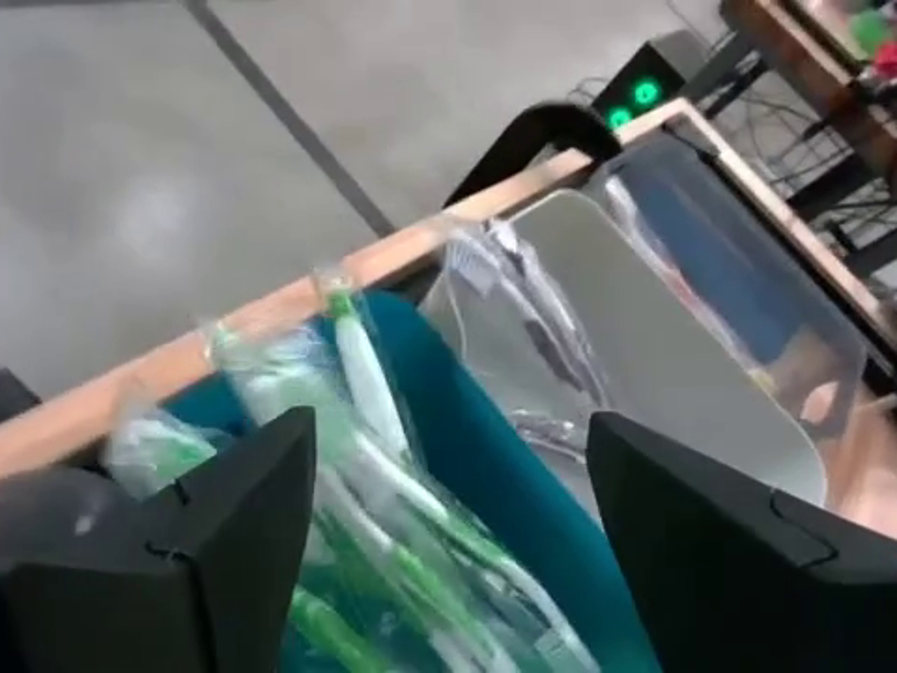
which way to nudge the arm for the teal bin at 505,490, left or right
right
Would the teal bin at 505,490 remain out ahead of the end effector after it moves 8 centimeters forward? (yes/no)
yes
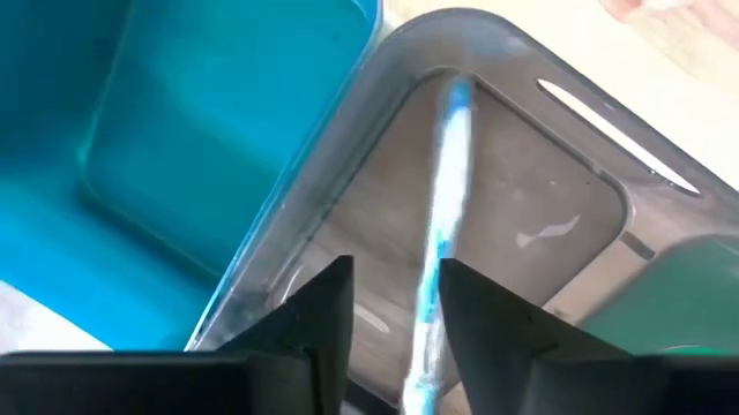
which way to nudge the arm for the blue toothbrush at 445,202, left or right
right
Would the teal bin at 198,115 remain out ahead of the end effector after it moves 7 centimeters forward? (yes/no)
yes
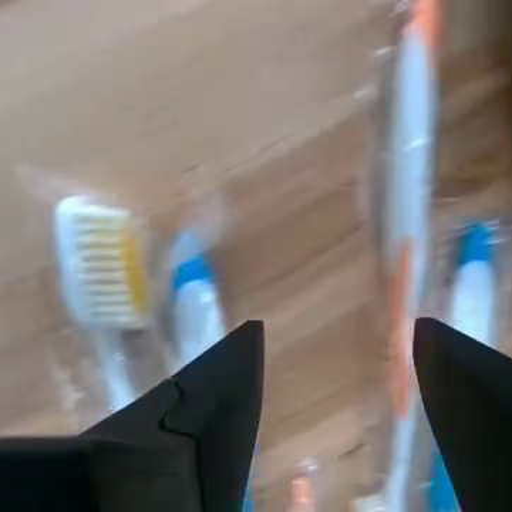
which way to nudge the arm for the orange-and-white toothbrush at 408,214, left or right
right
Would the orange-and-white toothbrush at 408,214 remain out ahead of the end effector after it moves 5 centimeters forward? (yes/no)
no
